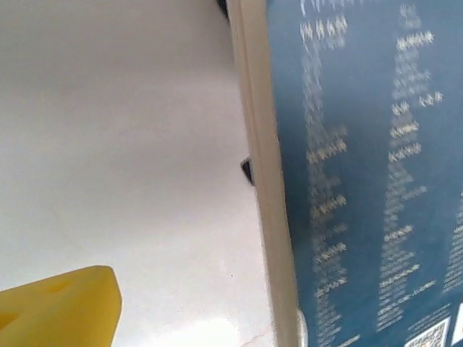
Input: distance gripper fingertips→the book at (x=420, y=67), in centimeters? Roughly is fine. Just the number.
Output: 6
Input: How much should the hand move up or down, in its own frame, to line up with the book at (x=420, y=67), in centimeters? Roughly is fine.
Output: up: 4
